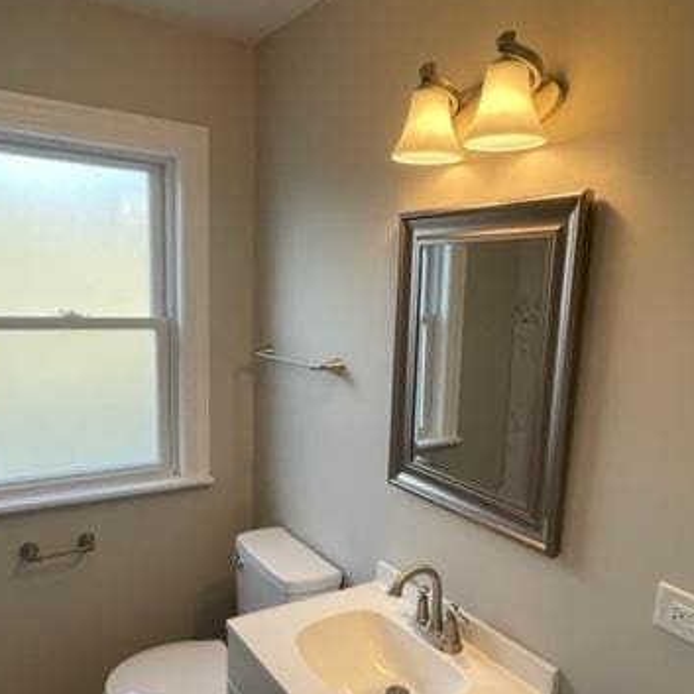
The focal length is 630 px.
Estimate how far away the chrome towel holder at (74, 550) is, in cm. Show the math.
Edges: (17, 555), (96, 542)
Real size ≈ 27.8 cm
Apparent size = √((96 − 17)² + (555 − 542)²) = 80 px
Distance = focal length × real size ÷ apparent size = 630 × 27.8 ÷ 80 = 218.9 cm
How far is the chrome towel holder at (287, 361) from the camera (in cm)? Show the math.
Edges: (254, 352), (347, 368)
Real size ≈ 32.0 cm
Apparent size = √((347 − 254)² + (368 − 352)²) = 94 px
Distance = focal length × real size ÷ apparent size = 630 × 32.0 ÷ 94 = 214.5 cm
